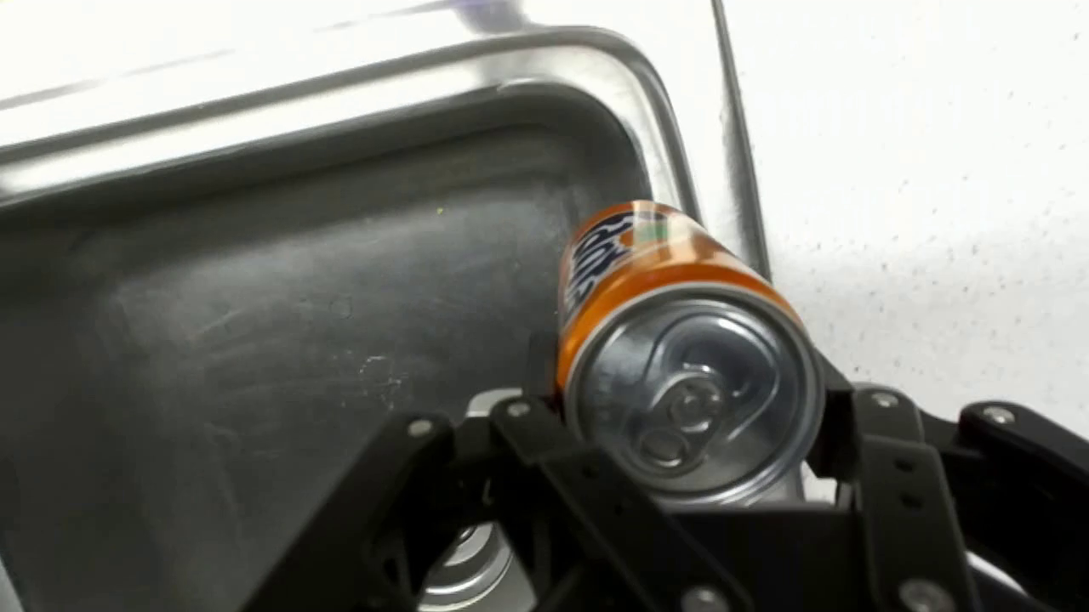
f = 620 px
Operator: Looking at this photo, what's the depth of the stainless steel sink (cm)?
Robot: Roughly 41.8 cm.
